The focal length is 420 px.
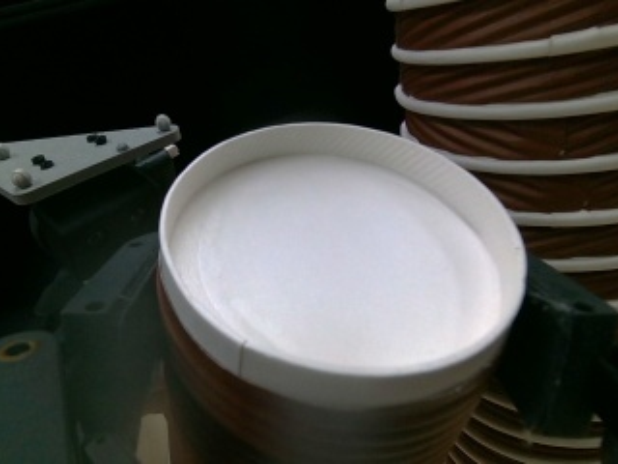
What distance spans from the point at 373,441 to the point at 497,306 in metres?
0.033

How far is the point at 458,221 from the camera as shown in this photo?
94 millimetres

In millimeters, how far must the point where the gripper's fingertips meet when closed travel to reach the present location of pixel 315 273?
32

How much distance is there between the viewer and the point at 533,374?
0.083 meters

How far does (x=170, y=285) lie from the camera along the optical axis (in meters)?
0.069

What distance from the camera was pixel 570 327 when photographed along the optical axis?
0.247 feet

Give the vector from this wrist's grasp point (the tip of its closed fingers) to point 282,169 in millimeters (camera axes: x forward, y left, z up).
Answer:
(-10, 7, 24)

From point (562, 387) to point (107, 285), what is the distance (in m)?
0.086

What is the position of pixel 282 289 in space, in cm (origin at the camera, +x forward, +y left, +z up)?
(7.7, 0.5, -1.0)

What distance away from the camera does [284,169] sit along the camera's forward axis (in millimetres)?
103

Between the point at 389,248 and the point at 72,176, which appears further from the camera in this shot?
the point at 72,176

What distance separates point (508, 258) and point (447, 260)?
0.011 meters

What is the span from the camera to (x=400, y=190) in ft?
0.329

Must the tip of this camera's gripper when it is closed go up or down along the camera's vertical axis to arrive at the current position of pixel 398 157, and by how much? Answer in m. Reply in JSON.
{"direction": "up", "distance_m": 0.027}

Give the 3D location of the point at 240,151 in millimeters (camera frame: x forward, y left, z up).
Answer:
(97, 16, 19)

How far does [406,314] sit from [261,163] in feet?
0.166

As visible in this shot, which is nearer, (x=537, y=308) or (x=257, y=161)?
(x=537, y=308)

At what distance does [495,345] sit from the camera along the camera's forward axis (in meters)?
0.071

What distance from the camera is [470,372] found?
0.225 feet

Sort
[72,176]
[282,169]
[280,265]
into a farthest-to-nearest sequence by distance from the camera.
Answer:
1. [72,176]
2. [282,169]
3. [280,265]

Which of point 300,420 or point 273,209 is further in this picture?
point 273,209

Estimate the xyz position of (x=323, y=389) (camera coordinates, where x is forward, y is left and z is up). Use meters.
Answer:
(0.061, -0.002, -0.023)

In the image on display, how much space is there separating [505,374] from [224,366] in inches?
2.36

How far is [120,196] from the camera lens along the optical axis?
6.63 inches

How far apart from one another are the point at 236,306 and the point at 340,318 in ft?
0.061

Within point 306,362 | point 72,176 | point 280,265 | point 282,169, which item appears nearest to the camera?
point 306,362

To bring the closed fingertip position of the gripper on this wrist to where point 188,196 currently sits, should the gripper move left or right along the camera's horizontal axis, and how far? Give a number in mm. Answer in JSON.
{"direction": "left", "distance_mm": 26}
